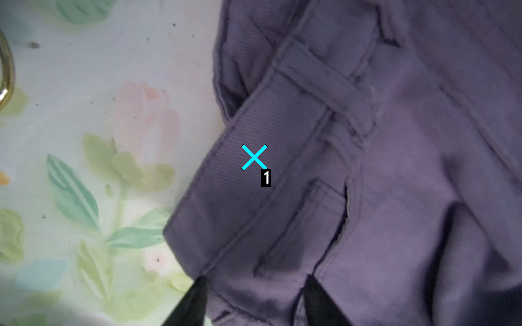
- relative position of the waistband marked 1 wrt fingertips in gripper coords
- 0.0 inches right / 2.2 inches up / 0.7 inches forward.
